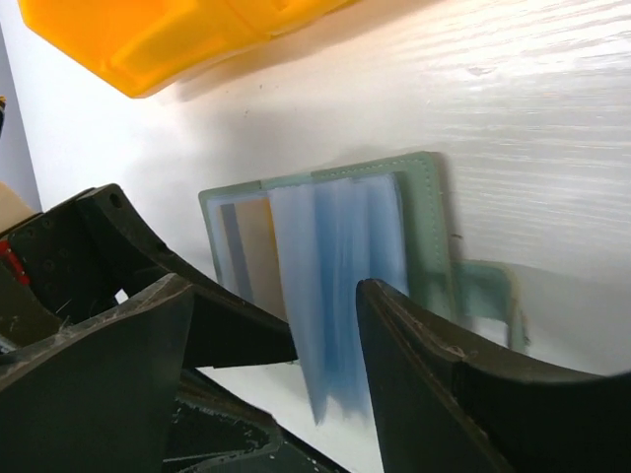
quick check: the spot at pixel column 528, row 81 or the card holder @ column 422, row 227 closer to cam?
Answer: the spot at pixel column 528, row 81
